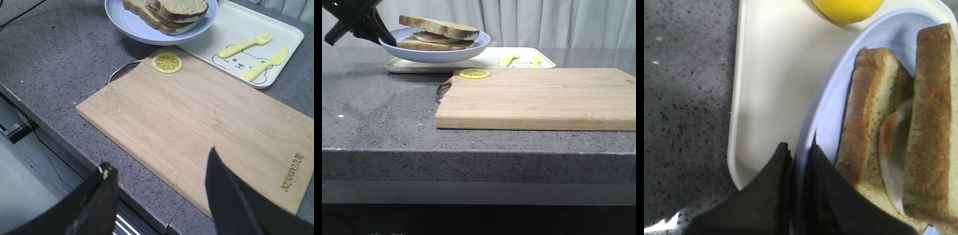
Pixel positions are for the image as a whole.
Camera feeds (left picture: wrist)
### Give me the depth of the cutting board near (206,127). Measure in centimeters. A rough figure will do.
Its depth is about 37 centimeters.

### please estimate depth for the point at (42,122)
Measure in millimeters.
Somewhere near 380 millimeters.

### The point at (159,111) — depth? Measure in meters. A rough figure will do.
I'd estimate 0.38 meters.

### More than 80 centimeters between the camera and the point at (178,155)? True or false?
False.

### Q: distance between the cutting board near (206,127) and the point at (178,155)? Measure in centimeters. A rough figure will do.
It's about 7 centimeters.

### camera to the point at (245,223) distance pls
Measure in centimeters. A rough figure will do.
Close to 7 centimeters.

